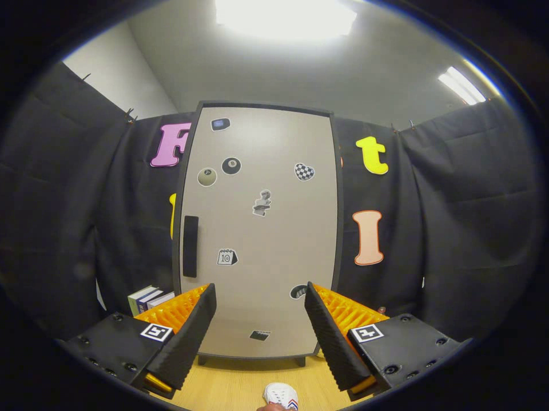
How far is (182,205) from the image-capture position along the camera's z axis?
38.1 cm

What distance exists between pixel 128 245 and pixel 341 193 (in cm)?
99.4

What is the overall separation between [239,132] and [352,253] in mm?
784

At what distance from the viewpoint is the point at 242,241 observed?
384 millimetres

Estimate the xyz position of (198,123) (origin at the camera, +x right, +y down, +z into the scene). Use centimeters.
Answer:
(-19.6, -25.0, 42.0)

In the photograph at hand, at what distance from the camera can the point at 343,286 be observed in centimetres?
81.6

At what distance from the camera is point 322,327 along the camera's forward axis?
3.62 inches

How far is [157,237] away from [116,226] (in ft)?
0.96

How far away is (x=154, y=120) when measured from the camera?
89.2cm

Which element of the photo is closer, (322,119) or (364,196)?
(322,119)

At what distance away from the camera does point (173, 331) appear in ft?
0.20

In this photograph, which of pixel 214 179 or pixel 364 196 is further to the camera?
pixel 364 196

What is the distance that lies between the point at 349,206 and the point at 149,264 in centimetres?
103.7

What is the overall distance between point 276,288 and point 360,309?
1.048ft

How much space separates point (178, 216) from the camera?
0.37 meters

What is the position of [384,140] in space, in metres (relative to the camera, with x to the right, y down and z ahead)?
(0.646, -0.442, 0.907)

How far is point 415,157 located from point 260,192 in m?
0.98

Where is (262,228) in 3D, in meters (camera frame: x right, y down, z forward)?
(-0.026, 0.055, 0.392)

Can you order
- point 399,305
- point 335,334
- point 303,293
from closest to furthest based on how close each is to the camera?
point 335,334
point 303,293
point 399,305

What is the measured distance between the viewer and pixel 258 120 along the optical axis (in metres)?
0.43

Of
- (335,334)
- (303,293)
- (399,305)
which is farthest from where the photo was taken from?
(399,305)

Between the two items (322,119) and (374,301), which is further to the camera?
(374,301)

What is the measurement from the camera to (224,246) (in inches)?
14.85
